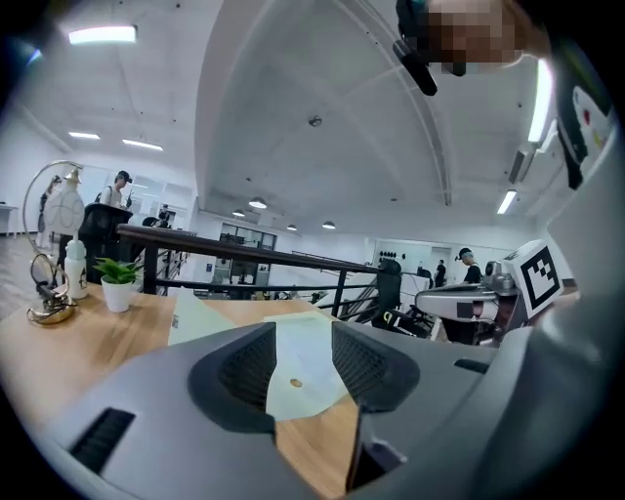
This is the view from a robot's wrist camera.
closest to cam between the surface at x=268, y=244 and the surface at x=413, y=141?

the surface at x=413, y=141

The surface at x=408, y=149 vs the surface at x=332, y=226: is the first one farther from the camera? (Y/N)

N

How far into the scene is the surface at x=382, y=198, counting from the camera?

roughly 5.01m

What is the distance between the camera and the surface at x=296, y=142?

roughly 3.09m

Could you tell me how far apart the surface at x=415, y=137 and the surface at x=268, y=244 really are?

roughly 7.09m

